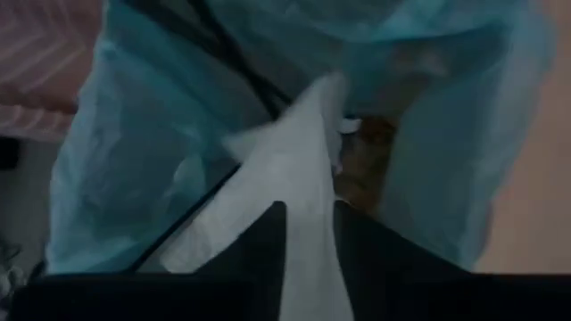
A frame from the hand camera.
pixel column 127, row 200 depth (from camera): 16.9 cm.
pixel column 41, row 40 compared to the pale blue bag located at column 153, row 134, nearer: The pale blue bag located at column 153, row 134.
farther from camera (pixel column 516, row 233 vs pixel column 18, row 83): Pixel column 18, row 83.
